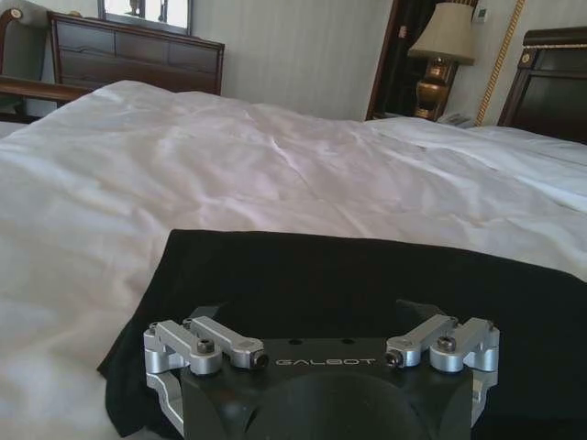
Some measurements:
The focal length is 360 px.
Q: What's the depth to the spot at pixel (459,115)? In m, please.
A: 2.269
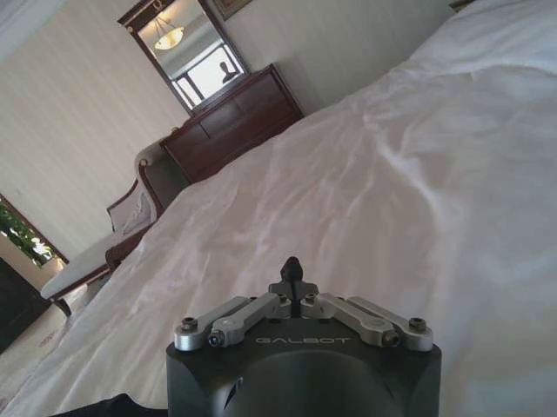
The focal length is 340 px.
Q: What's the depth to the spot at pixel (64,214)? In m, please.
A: 3.720
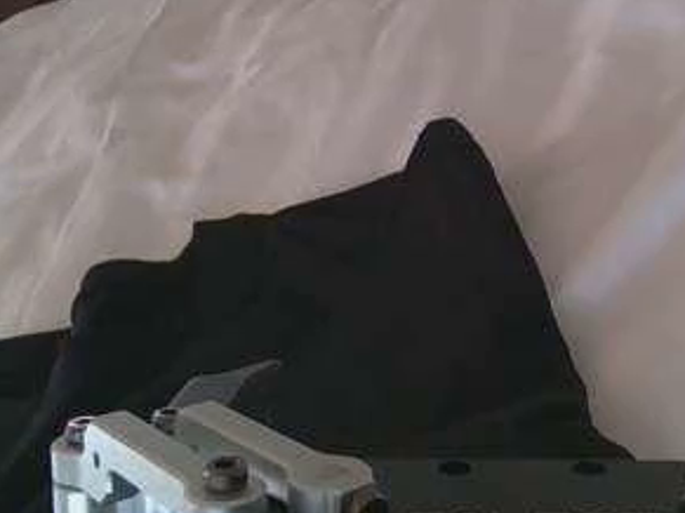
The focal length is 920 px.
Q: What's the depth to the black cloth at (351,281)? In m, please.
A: 0.402
